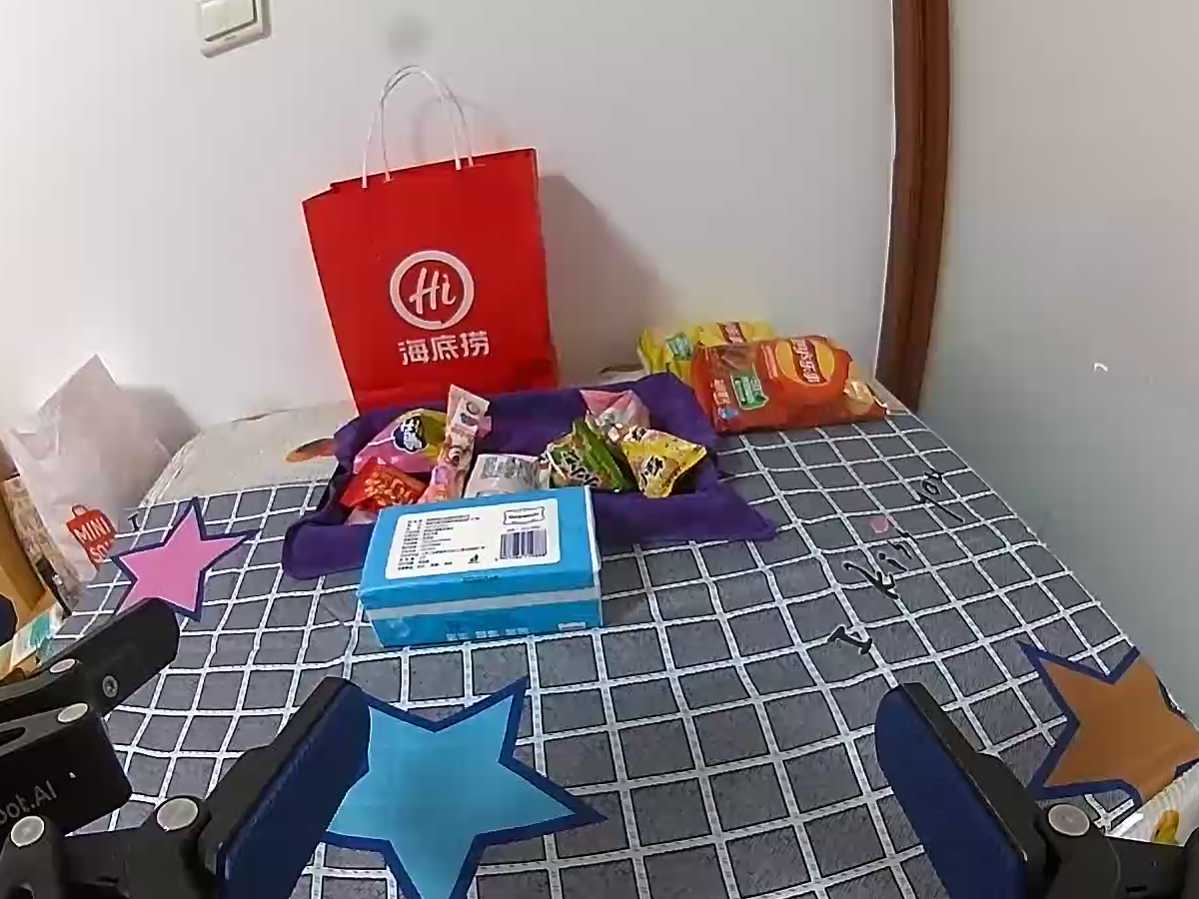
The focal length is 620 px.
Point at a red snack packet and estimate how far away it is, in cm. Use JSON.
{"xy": [375, 486], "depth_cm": 47.2}
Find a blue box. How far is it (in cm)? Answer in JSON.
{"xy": [498, 563], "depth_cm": 37.4}
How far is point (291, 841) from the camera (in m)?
0.074
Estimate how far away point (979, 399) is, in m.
0.664
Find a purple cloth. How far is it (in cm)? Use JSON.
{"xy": [525, 420], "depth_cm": 60.7}
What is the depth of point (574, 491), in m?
0.430
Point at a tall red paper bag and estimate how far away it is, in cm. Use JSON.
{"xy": [431, 257], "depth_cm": 53.1}
